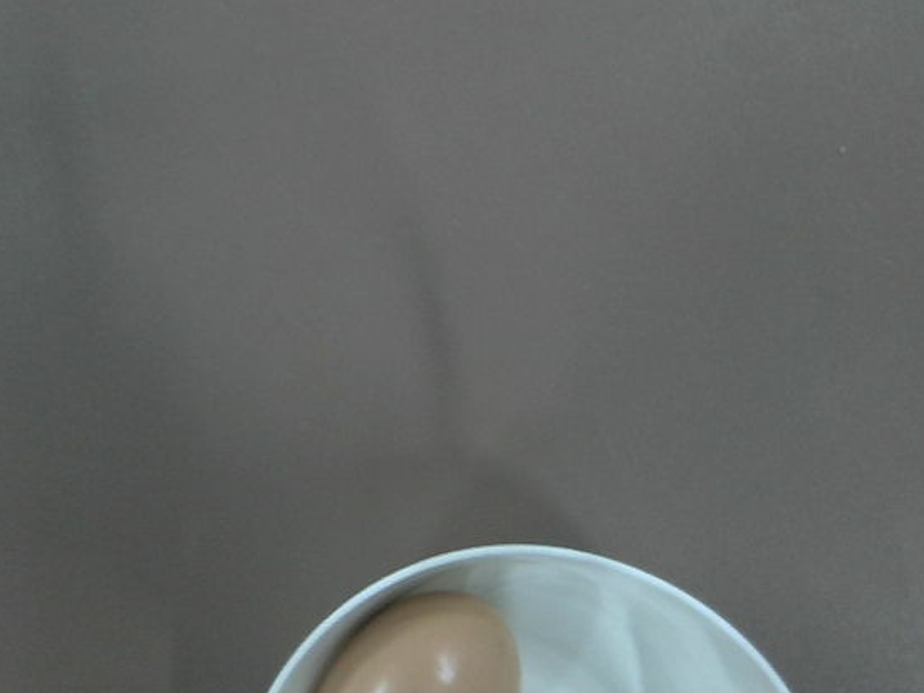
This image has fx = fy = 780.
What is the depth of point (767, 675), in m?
0.159
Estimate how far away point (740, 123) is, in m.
0.210
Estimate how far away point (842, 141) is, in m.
0.207
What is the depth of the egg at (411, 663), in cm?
17.1
